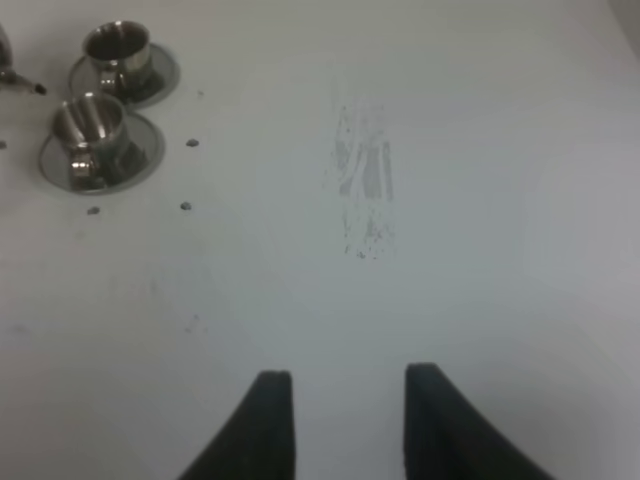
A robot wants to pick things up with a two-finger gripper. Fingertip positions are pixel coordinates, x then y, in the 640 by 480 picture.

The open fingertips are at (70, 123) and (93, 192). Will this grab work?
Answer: Yes

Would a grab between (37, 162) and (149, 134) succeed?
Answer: Yes

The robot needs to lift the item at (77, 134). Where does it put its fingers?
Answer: [[38, 139], [144, 141]]

